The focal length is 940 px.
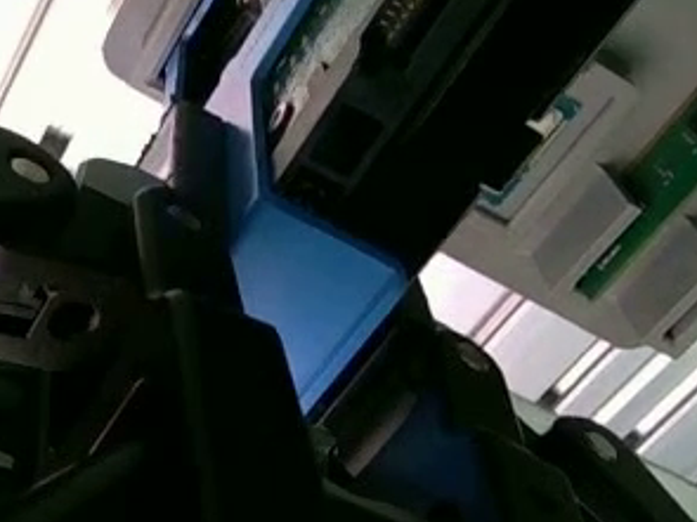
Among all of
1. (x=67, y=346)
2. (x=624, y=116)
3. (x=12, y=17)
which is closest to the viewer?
(x=67, y=346)

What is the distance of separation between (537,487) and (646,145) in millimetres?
213

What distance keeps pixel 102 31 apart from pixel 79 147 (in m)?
0.038

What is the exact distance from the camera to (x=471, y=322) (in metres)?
0.331

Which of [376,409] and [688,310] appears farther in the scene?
[688,310]

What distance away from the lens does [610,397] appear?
35.6 cm

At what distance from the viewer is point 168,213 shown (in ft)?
0.372

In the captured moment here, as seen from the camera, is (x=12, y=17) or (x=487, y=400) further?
(x=12, y=17)

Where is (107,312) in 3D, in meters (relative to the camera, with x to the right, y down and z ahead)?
(-0.028, 0.006, 0.105)

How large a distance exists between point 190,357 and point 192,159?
5.7 centimetres

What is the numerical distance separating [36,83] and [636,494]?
0.706ft

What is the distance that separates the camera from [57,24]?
262mm

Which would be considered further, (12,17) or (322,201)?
(12,17)

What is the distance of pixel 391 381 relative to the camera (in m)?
0.127

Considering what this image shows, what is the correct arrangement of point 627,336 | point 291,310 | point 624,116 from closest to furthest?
point 291,310
point 624,116
point 627,336

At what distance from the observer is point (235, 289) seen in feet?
0.351

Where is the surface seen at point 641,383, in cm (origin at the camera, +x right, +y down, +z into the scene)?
(10.3, 4.4, 35.3)

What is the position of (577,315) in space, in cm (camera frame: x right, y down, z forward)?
(7.5, 1.8, 32.6)

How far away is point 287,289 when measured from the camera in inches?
4.89

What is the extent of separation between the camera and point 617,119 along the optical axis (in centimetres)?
28.1

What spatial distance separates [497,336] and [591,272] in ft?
0.175

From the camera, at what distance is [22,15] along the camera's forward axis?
26.0cm

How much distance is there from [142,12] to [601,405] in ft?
0.710
